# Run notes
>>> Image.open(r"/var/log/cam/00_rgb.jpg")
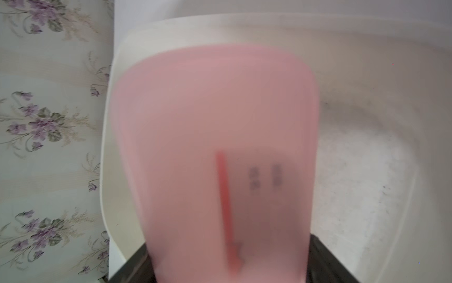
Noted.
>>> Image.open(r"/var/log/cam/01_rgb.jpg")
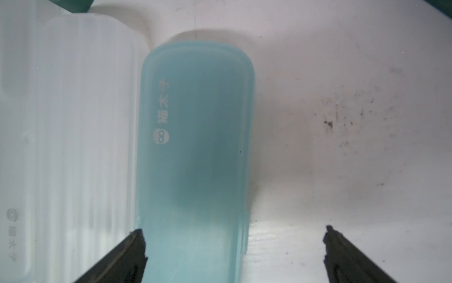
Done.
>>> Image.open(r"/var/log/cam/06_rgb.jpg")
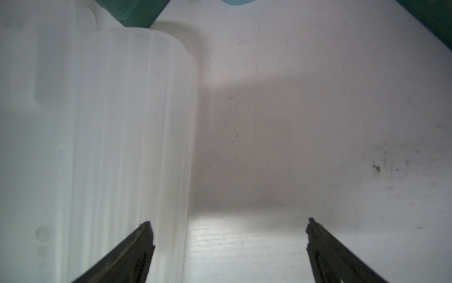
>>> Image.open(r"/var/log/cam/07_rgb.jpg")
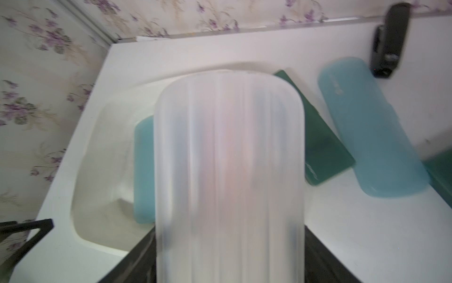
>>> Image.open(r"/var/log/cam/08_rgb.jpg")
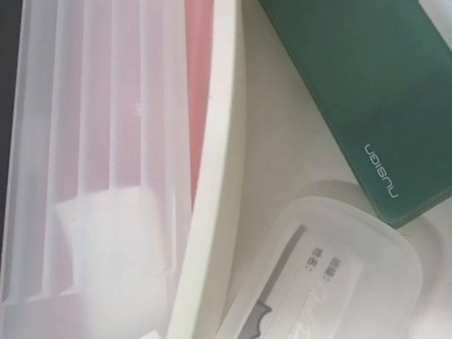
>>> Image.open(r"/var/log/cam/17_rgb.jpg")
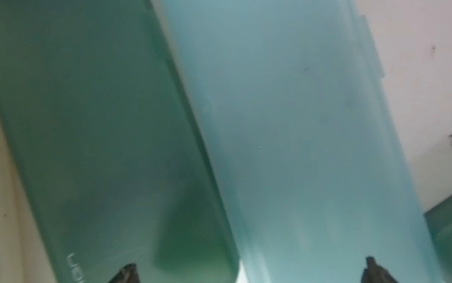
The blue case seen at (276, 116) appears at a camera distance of 112 mm.
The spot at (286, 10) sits 109 mm from the camera.
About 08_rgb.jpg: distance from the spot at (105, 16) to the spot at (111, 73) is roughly 30 mm
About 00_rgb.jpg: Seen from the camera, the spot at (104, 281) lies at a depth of 527 mm.
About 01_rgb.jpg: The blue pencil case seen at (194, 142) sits 114 mm from the camera.
